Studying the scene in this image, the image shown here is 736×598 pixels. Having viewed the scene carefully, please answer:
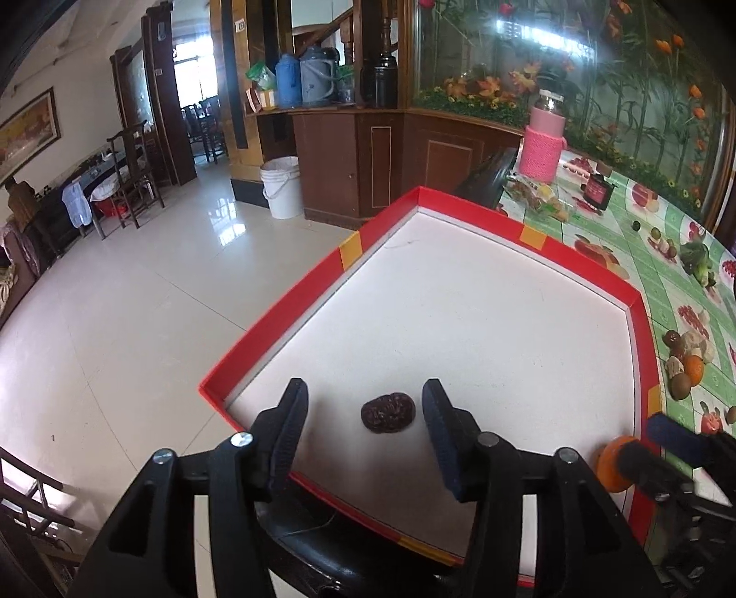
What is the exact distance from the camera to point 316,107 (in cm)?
121.4

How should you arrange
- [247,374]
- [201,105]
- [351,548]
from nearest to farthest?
[351,548], [247,374], [201,105]

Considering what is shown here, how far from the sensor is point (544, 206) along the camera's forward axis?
0.976ft

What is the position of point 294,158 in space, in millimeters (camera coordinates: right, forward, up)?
(-481, 1685, 941)

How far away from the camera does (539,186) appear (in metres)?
0.311

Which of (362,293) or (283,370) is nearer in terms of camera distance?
(283,370)

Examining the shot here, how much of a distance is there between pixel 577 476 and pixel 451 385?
0.326 ft

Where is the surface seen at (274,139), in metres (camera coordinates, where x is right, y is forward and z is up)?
(-0.649, 1.697, 1.129)

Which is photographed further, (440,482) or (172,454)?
(440,482)

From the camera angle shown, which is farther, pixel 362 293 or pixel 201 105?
pixel 201 105

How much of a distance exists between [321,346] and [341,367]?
0.019 metres

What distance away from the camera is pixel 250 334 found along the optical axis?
0.452 ft

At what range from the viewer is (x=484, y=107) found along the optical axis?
1033 mm

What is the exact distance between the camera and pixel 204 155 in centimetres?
329.4

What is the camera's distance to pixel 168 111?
6.754ft

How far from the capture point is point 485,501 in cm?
5.2

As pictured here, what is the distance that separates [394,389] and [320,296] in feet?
0.250

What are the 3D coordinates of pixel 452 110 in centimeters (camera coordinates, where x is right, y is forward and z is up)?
(40.7, 111.7, 91.7)

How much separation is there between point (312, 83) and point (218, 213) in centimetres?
131.5

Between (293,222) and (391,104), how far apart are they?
3.172 feet

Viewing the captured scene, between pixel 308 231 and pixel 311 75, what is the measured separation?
0.938 meters

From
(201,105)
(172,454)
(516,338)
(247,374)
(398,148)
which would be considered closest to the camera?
(172,454)

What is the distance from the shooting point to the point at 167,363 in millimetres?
1003
